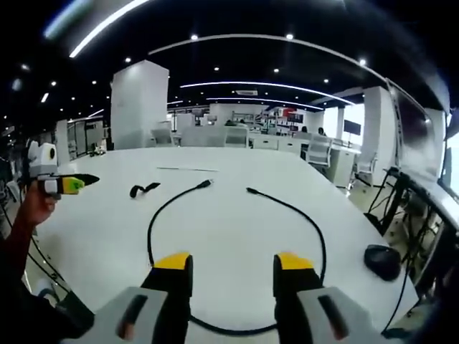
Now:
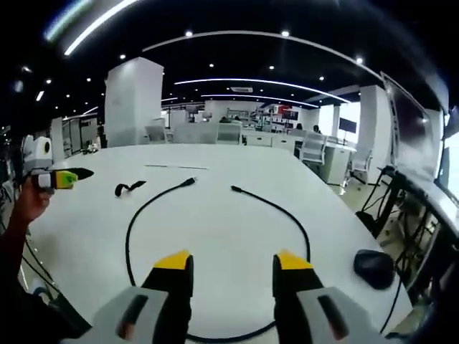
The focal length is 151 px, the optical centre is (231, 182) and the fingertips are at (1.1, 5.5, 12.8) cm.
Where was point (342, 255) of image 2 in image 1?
[352, 251]
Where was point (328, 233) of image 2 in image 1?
[339, 231]
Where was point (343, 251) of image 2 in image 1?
[353, 248]
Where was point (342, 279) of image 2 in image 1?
[353, 271]
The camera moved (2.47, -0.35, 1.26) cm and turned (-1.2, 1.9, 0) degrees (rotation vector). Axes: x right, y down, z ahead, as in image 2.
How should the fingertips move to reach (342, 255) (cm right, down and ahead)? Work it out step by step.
In image 1: (352, 251)
Lens distortion: too large to triangulate
Depth ≈ 18.3 cm
Right of the camera ≈ 19.1 cm
Down from the camera ≈ 12.5 cm
Offset = (right, down, depth) - fingertips = (19.1, 12.5, 18.3) - (1.1, 5.5, 12.8) = (18.0, 7.0, 5.5) cm
Between the fingers? no
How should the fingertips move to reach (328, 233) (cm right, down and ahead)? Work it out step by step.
In image 1: (339, 231)
Lens distortion: too large to triangulate
Depth ≈ 24.1 cm
Right of the camera ≈ 19.4 cm
Down from the camera ≈ 10.1 cm
Offset = (right, down, depth) - fingertips = (19.4, 10.1, 24.1) - (1.1, 5.5, 12.8) = (18.3, 4.6, 11.3) cm
Between the fingers? no
